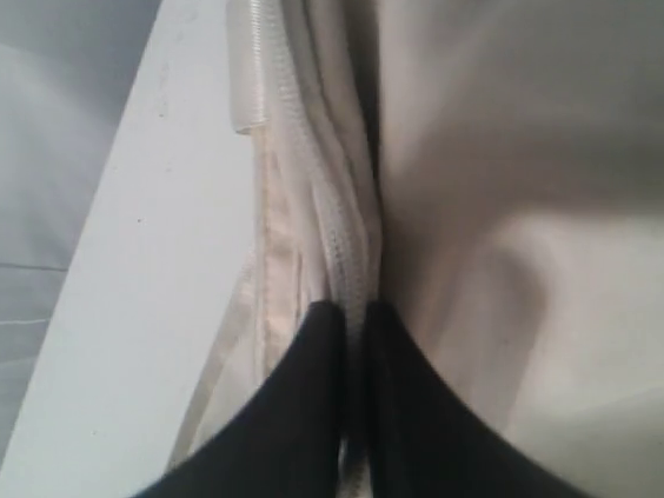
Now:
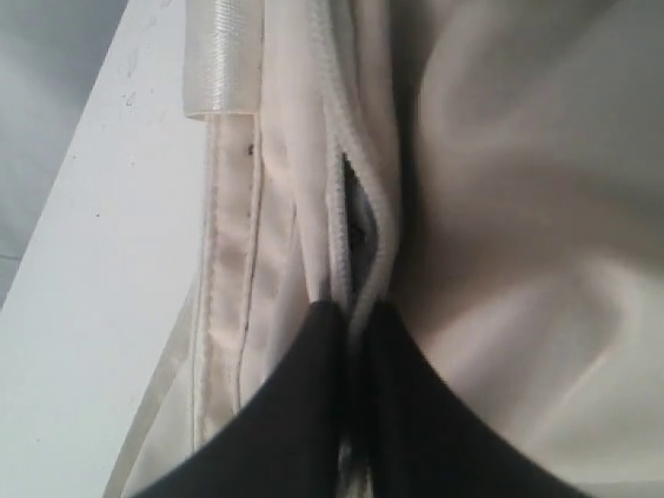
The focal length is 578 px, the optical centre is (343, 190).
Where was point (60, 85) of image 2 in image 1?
[95, 102]
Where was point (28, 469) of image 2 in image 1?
[90, 465]
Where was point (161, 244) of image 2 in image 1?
[204, 246]
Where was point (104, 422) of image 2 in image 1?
[160, 416]
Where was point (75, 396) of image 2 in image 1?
[131, 394]
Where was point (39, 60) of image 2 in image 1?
[74, 80]
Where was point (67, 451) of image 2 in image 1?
[127, 446]
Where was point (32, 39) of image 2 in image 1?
[67, 60]
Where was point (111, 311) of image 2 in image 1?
[160, 312]
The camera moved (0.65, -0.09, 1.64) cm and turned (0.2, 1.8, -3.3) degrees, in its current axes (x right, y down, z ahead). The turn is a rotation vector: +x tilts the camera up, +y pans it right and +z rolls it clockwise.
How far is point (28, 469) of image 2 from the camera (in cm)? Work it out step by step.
Same point in image 1: (90, 465)
Lens distortion: small
Corrected for the turn = (90, 465) rotated by (-0.2, -1.8, 3.3) degrees = (52, 456)
Shift in x = 52 - 28 = 24 px
Pixels from centre = 52 - 343 = -291 px
Depth = (focal length · move right - pixels from centre · move ahead) / shift = (578 · 0.65 - (-291) · 1.64) / 24 = (375.7 - (-477.24)) / 24 = 852.94 / 24 = 35.5 cm
